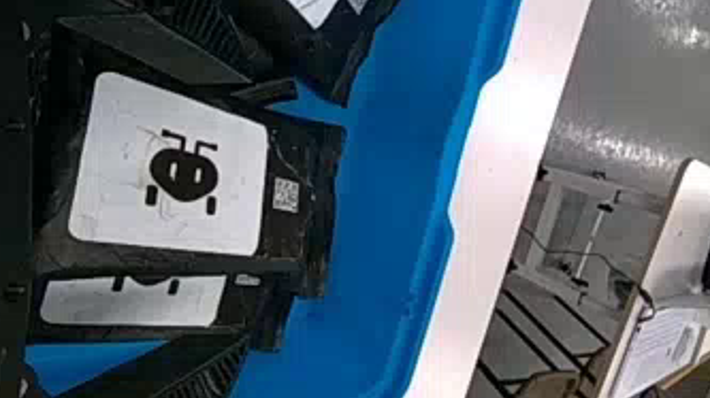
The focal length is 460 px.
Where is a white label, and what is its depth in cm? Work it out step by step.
Position in the image: (171, 184)
Endpoints: (84, 154), (264, 190)
Apparent size = sqrt((264 - 84)^2 + (190 - 154)^2) = 184 px
True size ≈ 6.5 cm
Distance from the camera = focal length * true size / apparent size = 460 * 6.5 / 184 = 16.2 cm
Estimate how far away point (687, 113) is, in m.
2.725
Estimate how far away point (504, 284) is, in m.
1.977
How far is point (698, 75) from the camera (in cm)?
263.6
